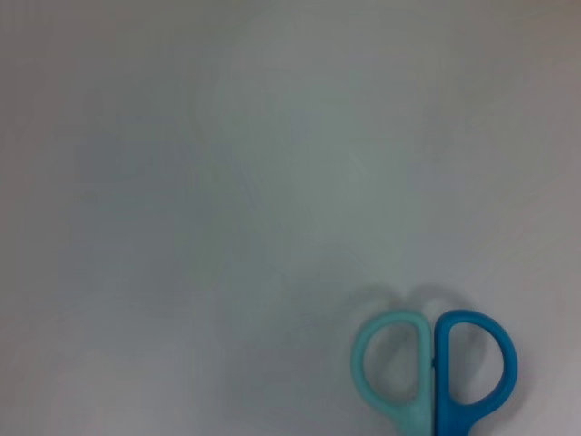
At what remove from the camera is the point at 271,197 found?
0.203 meters

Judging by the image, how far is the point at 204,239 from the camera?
0.203 m

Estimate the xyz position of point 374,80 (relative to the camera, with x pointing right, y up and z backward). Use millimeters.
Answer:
(29, 52, -205)

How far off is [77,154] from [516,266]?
16.6 centimetres

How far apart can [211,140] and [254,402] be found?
0.097 meters

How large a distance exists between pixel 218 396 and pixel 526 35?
172 millimetres

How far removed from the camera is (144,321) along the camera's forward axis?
0.201 m

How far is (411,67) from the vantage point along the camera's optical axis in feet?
0.672

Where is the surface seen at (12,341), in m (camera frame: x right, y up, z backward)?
(-0.104, -0.044, -0.203)

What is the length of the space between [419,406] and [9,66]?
0.196m

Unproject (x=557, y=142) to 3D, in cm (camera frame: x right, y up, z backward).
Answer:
(9.4, 2.8, -19.9)

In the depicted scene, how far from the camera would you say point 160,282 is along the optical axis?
20.2 cm

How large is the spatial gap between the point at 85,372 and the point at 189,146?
90 millimetres

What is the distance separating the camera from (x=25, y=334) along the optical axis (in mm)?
203

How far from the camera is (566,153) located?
0.653 ft

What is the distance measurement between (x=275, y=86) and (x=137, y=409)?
0.419 ft

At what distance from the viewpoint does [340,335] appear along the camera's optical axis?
0.645ft

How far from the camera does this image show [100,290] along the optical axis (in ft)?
0.665
